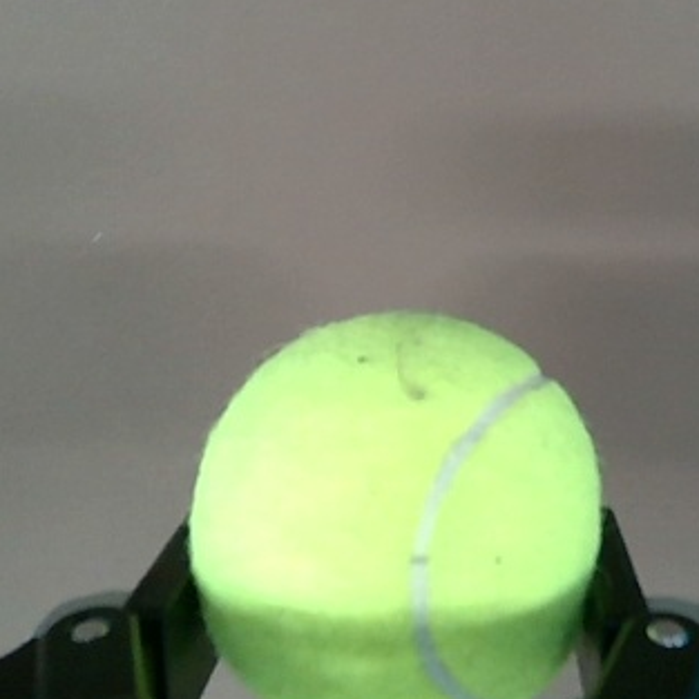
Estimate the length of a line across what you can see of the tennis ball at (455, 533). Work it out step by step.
Physical size ≈ 6.0 cm
Opposite edges: (190, 533), (599, 533)
Size in pixels = 599 − 190 = 409 px
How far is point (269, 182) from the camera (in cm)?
24.6
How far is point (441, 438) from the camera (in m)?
0.12
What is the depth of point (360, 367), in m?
0.12
